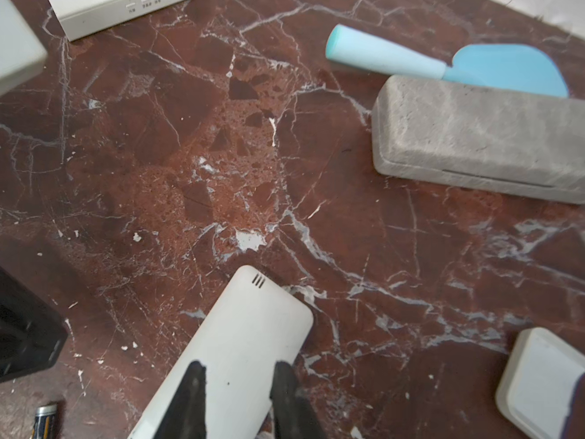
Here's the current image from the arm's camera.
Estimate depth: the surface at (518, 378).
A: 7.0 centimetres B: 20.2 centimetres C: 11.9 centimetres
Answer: B
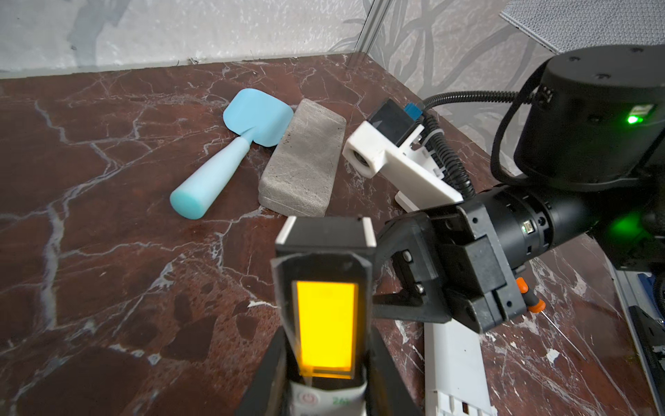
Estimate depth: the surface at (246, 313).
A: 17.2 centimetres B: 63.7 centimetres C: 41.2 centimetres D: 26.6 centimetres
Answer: A
